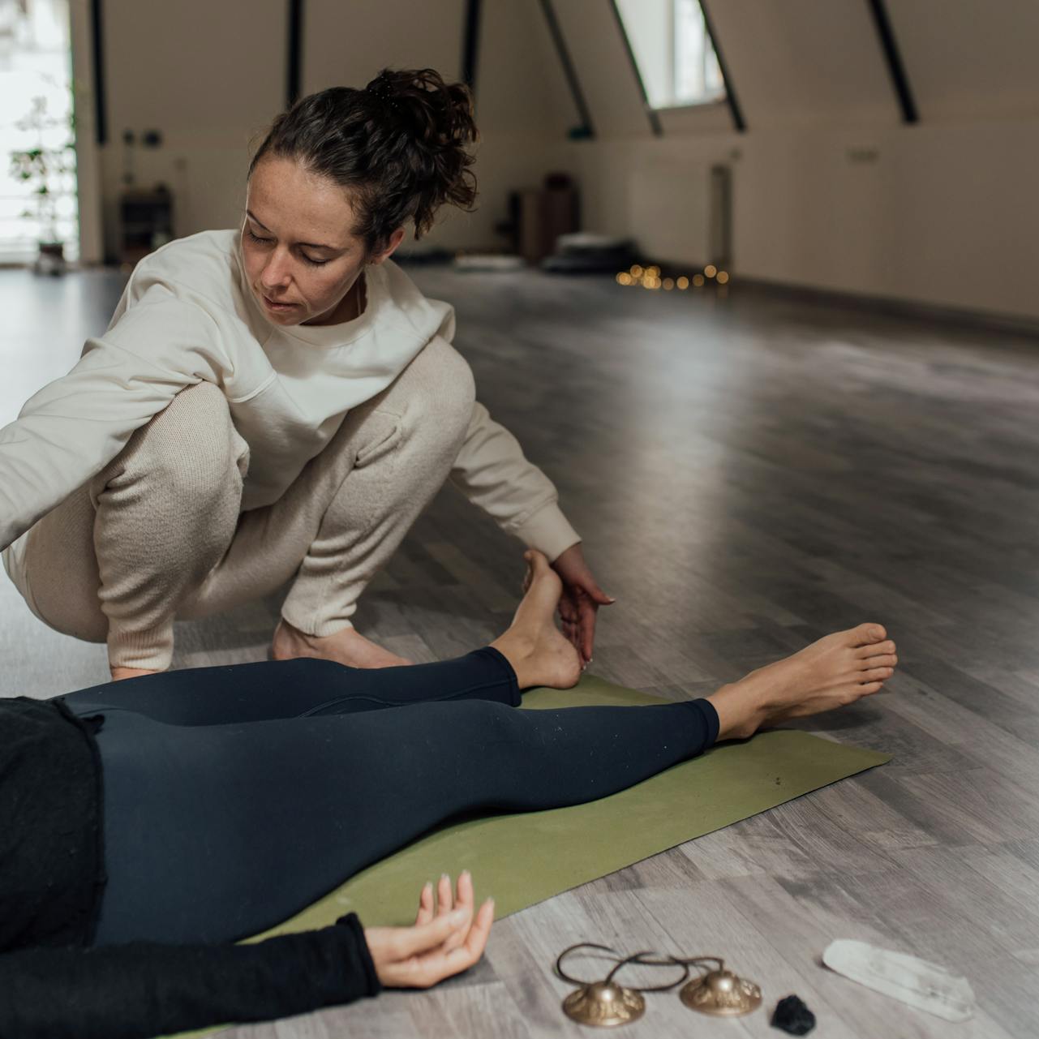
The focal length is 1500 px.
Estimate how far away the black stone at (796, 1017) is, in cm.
112.1
